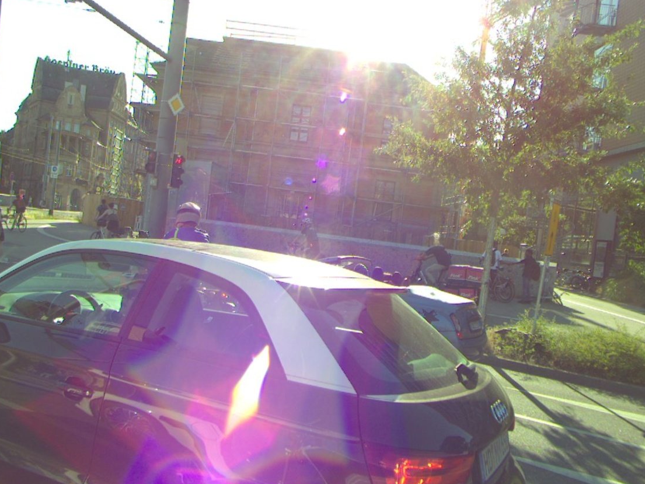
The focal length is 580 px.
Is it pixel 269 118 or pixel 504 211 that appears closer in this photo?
pixel 504 211

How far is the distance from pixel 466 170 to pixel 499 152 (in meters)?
0.59

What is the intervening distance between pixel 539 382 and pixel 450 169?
139 inches

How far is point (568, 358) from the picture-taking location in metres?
9.43

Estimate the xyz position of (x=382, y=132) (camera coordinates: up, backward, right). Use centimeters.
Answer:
(708, -3897, 396)

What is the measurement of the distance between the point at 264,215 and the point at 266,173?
2.69 m

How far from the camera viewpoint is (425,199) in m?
39.0

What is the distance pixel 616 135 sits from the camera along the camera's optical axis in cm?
1033

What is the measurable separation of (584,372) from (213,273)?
8.39 m

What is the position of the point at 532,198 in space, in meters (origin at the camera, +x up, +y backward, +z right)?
(0.70, -9.91, 3.52)

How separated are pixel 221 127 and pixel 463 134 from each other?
99.6ft

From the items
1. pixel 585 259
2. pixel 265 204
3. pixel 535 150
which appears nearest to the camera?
pixel 535 150

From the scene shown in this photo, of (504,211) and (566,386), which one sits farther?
(504,211)

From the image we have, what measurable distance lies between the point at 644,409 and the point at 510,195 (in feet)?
11.6

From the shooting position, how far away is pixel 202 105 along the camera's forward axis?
38598mm

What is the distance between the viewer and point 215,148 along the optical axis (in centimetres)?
3737

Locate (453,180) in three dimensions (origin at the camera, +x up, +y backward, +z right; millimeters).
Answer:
(991, -9766, 2174)

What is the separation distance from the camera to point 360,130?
1529 inches

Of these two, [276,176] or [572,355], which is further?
[276,176]

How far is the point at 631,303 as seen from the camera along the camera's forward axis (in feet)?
82.9

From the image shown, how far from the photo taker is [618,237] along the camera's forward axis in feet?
108

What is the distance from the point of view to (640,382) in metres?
8.70

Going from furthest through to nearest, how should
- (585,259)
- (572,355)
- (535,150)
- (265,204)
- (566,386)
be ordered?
(585,259) > (265,204) > (535,150) > (572,355) > (566,386)
